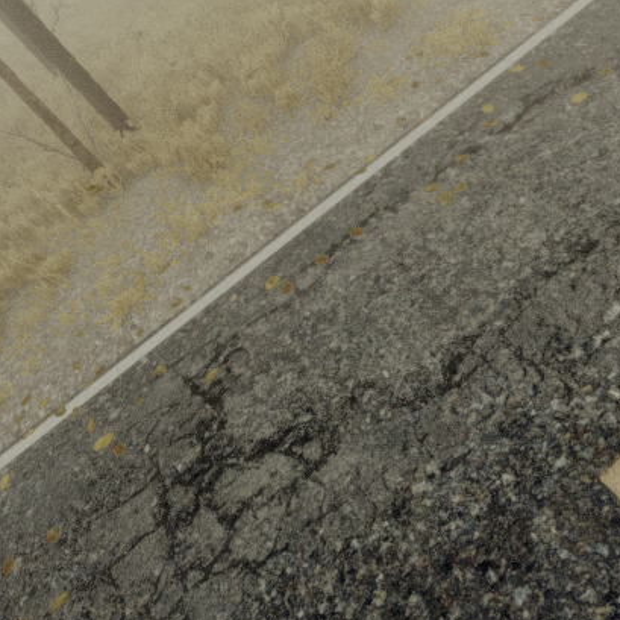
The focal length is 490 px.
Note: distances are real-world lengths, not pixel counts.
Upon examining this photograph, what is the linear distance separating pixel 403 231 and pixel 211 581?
10.5 ft

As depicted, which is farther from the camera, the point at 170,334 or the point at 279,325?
the point at 170,334

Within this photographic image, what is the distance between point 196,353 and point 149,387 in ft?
1.81

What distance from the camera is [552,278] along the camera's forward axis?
139 inches

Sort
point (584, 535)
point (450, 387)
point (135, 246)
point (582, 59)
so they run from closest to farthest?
point (584, 535) → point (450, 387) → point (582, 59) → point (135, 246)

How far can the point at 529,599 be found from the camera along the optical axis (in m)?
2.66

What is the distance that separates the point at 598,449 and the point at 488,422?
68 cm

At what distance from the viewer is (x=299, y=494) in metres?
3.59

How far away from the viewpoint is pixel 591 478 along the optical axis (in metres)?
2.79

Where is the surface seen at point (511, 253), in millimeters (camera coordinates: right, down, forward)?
(1661, -460, 3803)

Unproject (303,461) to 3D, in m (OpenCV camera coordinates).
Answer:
(-0.03, 1.14, 3.70)

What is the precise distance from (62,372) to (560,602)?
5316 millimetres

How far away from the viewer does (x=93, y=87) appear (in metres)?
7.29

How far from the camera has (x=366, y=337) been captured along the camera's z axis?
13.2 ft

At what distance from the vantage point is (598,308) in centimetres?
327

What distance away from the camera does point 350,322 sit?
4.18m

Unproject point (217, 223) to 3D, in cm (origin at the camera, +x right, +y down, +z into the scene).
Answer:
(-108, -105, 599)

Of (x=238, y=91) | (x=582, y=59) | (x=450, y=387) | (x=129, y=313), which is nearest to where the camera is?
(x=450, y=387)

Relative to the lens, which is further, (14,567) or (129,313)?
(129,313)

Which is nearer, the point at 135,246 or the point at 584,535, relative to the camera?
the point at 584,535

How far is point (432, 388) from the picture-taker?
3.53m

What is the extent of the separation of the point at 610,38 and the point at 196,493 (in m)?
5.78

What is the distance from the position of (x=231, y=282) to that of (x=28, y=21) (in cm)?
462
